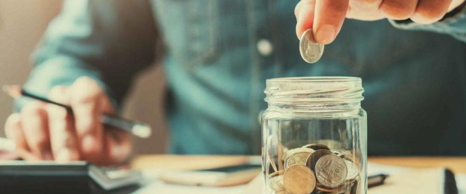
What's the depth of the coin inside jar at [331, 170] in this frame (millimetres)? Just the number.
Answer:
544
From where this photo was taken, how far away is point [418, 151] (millimetres)? Just the number.
Answer:
940
Tell me if the silver coin at [310, 47] is beyond 800 mm from the camera. Reply YES or NO.
Answer:
NO
distance camera the smartphone on desk
In millimetres, please. Just the number.
Answer:
678
